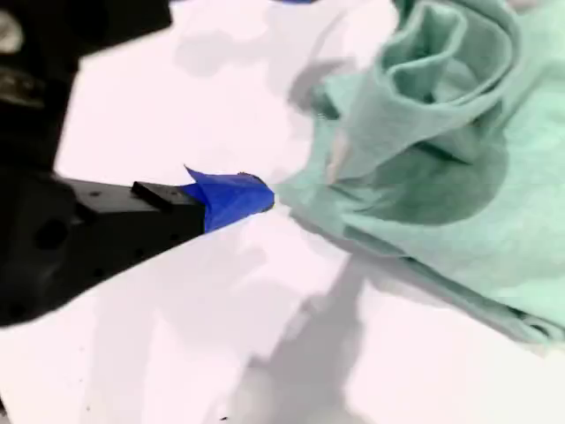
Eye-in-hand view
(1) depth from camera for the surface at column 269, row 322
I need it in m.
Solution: Looks like 0.176m.
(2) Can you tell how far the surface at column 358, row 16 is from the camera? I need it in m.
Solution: 0.184m.
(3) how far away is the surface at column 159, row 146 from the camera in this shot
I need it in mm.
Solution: Maybe 251mm.
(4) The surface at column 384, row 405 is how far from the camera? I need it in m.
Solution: Estimated at 0.144m.
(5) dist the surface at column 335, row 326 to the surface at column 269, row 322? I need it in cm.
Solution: Somewhere around 3.4cm.
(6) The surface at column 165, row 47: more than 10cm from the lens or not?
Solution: Yep.
